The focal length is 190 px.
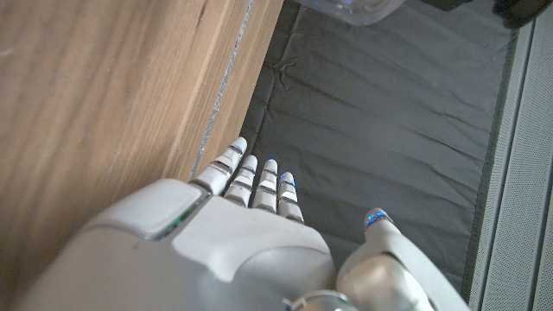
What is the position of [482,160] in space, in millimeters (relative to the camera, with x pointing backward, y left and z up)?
(-641, -672, 7)

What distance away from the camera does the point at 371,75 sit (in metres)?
0.618

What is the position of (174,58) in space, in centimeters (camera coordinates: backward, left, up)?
(-16.7, 9.1, 8.3)

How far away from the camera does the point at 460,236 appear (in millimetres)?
619

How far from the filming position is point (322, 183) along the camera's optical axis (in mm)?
581

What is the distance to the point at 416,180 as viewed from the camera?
613 mm

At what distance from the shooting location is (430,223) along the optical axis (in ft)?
2.002

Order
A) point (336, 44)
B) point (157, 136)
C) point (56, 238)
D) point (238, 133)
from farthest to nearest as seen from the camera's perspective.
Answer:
point (336, 44) > point (238, 133) > point (157, 136) > point (56, 238)

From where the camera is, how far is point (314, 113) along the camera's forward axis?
1.935 feet

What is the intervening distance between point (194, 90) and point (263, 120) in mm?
357

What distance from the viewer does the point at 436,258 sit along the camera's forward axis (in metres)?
0.606

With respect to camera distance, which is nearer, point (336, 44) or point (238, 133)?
point (238, 133)

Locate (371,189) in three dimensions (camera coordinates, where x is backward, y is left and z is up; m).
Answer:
(-0.596, -0.281, -0.077)

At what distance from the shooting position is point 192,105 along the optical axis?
8.85 inches

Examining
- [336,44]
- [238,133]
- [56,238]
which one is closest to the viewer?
[56,238]

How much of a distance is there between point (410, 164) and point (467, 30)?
48.1 cm

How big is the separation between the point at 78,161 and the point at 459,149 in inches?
34.62

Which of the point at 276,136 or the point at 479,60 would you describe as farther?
the point at 479,60

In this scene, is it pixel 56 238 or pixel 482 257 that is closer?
pixel 56 238

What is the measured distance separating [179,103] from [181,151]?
0.062m

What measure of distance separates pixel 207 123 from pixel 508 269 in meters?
0.987

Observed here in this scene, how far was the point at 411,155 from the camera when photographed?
616 mm

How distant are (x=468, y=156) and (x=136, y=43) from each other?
880mm
